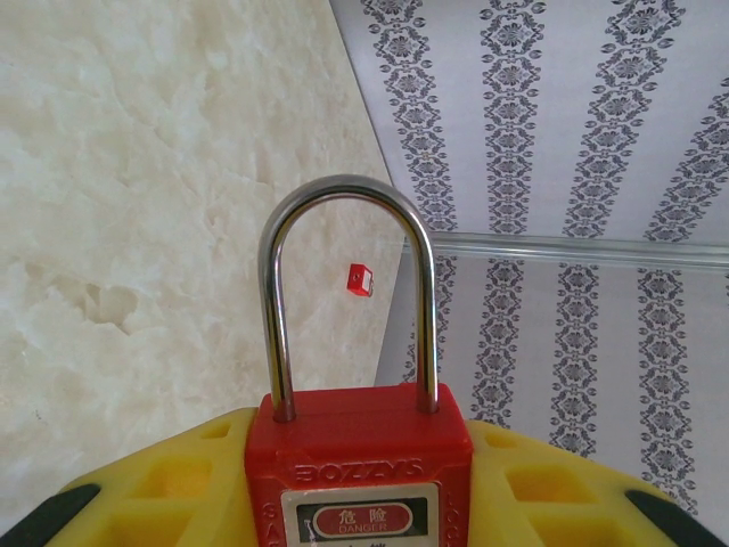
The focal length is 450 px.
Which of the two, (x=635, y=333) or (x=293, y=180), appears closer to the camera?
(x=293, y=180)

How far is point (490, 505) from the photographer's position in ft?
0.205

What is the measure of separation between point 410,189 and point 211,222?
0.536 metres

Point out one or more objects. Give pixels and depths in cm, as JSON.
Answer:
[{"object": "padlock", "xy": [359, 467], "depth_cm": 7.4}]

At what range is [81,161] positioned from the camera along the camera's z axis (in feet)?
0.813

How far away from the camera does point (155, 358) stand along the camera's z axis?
31.2 centimetres

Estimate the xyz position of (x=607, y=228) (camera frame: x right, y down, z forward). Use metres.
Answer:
(0.455, -0.088, 0.806)

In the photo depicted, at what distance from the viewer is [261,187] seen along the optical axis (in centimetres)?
41.8

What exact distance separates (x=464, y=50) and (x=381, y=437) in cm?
58.1

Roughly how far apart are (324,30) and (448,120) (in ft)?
0.766

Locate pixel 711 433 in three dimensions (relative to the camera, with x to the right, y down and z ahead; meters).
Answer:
(0.550, 0.243, 0.688)

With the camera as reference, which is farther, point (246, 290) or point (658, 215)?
point (658, 215)

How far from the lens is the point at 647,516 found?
5.8 centimetres

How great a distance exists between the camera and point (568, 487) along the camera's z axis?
2.73 inches

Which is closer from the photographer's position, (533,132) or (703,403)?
(533,132)

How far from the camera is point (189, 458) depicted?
7.3 cm

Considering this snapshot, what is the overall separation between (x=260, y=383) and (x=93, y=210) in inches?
9.62

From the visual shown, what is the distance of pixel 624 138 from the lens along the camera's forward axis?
61.9 centimetres
